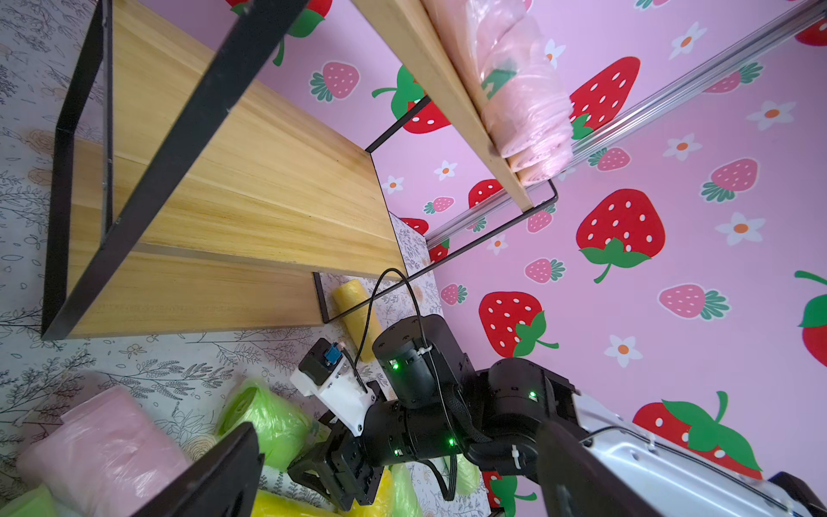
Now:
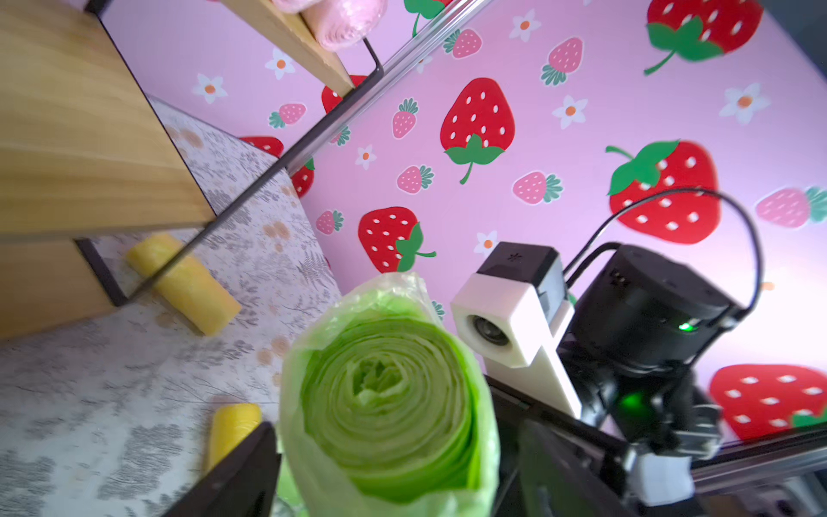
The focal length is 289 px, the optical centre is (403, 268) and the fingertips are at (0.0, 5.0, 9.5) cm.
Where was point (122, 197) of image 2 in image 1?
[369, 256]
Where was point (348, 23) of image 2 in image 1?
[545, 173]
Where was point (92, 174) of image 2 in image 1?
[360, 240]
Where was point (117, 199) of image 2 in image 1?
[366, 256]
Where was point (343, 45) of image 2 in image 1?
[534, 182]
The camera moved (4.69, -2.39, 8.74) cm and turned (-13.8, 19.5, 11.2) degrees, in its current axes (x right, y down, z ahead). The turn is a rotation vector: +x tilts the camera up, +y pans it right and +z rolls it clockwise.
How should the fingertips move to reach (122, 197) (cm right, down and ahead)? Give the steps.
Match in image 1: (369, 256)
Lens distortion: small
With the camera's turn undone = (369, 256) rotated by (13.8, -19.5, -11.2) degrees = (248, 197)
Shift in x = 248 - 122 = 126 px
Pixels from centre = 248 - 403 = -155 px
Depth = (focal length * move right - pixels from centre * move ahead) / shift = (289 * 4.69 - (-155) * 8.74) / 126 = (1355.41 - (-1354.7)) / 126 = 2710.11 / 126 = 21.5 cm
Right of the camera ~ -21.0 cm
Down from the camera ~ -5.0 cm
From the fingertips = (right, down, depth) - fingertips = (-21.0, -5.0, 21.5) - (0.0, 5.0, 9.5) = (-21.0, -10.0, 12.0) cm
Between the fingers? no
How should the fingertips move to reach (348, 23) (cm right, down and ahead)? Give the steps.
Match in image 1: (545, 173)
Lens distortion: small
With the camera's turn undone = (545, 173) rotated by (13.8, -19.5, -11.2) degrees = (419, 83)
Shift in x = 419 - 348 = 71 px
Pixels from centre = 419 - 403 = 16 px
Depth = (focal length * move right - pixels from centre * move ahead) / shift = (289 * 4.69 - 16 * 8.74) / 71 = (1355.41 - 139.84) / 71 = 1215.57 / 71 = 17.1 cm
Right of the camera ~ -3.3 cm
Down from the camera ~ -13.5 cm
From the fingertips = (right, down, depth) - fingertips = (-3.3, -13.5, 17.1) - (0.0, 5.0, 9.5) = (-3.3, -18.5, 7.6) cm
Between the fingers? no
